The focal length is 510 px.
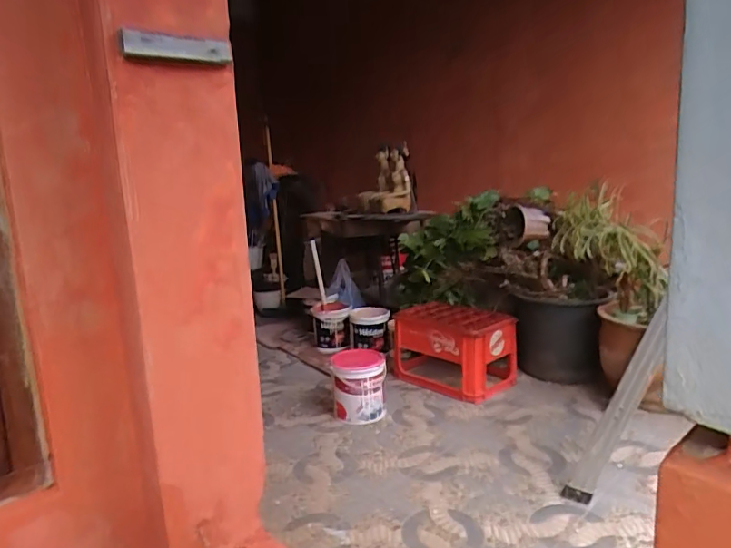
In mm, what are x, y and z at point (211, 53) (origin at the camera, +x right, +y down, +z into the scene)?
(-195, -280, 646)

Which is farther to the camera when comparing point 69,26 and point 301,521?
point 301,521

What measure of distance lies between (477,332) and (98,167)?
4.164 feet

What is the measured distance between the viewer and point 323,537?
1.110 meters

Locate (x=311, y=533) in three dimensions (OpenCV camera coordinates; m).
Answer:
(-0.120, 0.571, 1.125)

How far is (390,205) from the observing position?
2.455 meters

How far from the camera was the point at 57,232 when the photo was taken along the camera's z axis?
2.297ft

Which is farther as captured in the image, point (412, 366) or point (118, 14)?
point (412, 366)

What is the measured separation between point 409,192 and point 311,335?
83.5 centimetres

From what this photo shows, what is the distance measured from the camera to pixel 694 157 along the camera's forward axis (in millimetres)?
202

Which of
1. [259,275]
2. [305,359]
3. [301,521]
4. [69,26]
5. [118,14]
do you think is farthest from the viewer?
[259,275]

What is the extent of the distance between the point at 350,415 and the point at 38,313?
3.498 ft

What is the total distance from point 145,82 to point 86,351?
1.211ft

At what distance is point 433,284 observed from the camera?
206.4 centimetres

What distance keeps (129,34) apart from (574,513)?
1.244 m

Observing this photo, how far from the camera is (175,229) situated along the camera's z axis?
2.219 ft

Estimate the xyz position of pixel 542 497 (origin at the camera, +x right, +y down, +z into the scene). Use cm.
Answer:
(42.2, 53.4, 121.7)

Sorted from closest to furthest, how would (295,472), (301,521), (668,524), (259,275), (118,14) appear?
(668,524), (118,14), (301,521), (295,472), (259,275)

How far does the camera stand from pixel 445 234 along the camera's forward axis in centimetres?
205.2

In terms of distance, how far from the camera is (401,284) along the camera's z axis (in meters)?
2.187

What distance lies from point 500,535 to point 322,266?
1952 mm

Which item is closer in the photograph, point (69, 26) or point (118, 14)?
point (69, 26)

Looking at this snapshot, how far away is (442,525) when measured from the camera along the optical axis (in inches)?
44.46
